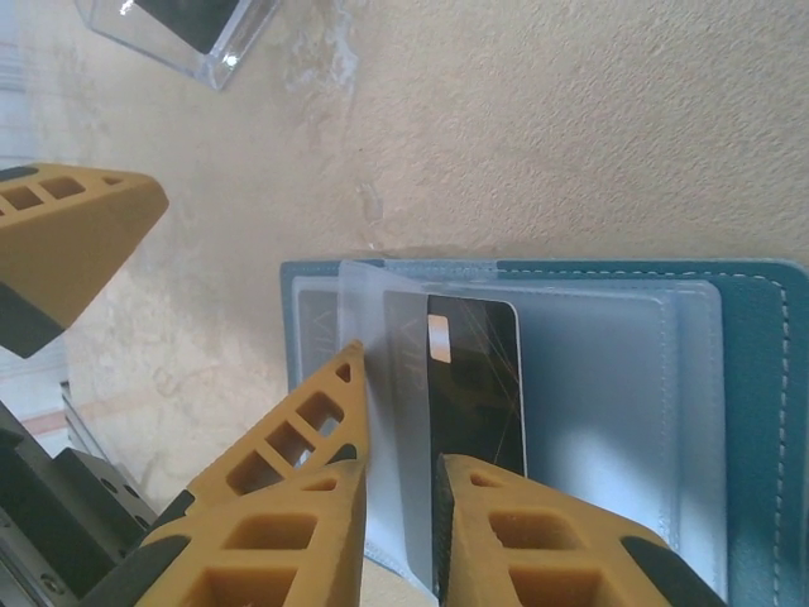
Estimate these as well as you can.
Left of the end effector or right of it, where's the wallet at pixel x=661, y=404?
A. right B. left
A. right
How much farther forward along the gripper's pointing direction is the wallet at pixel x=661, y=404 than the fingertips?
0.2 in
